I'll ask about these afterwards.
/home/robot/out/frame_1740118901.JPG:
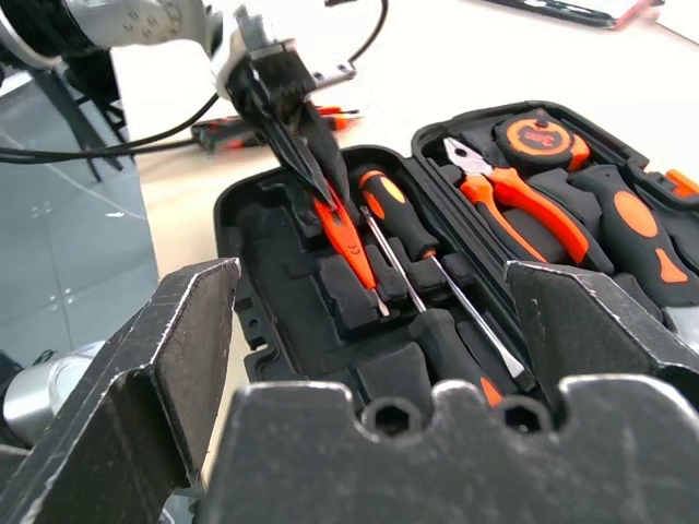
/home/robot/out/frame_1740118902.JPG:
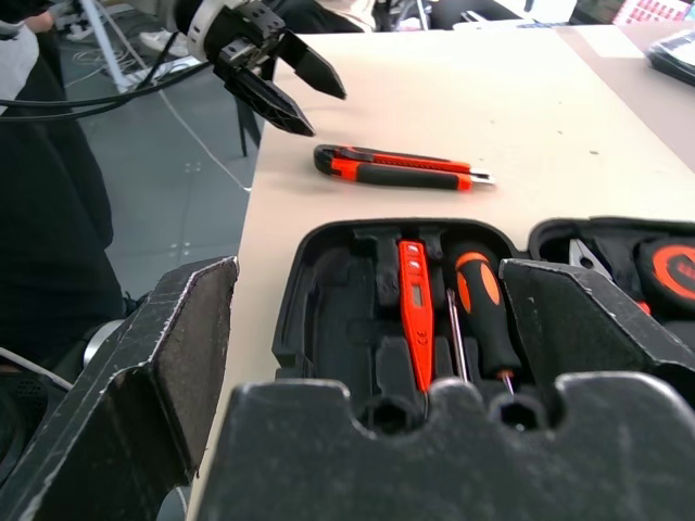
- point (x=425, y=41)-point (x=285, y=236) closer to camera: point (x=285, y=236)
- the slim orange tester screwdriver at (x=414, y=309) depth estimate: 250 mm
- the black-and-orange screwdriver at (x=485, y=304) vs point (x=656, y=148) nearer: the black-and-orange screwdriver at (x=485, y=304)
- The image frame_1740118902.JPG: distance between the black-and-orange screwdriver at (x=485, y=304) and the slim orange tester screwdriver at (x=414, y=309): 41 mm
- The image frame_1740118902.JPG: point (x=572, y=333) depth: 75 mm
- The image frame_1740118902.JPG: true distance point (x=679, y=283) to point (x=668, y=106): 305 mm
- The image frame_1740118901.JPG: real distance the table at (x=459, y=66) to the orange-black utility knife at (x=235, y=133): 249 mm
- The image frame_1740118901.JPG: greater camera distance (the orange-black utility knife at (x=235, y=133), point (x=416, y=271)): the orange-black utility knife at (x=235, y=133)
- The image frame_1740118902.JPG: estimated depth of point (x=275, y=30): 363 mm
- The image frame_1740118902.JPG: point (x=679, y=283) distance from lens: 252 mm
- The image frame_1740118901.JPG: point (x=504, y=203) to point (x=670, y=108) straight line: 228 mm
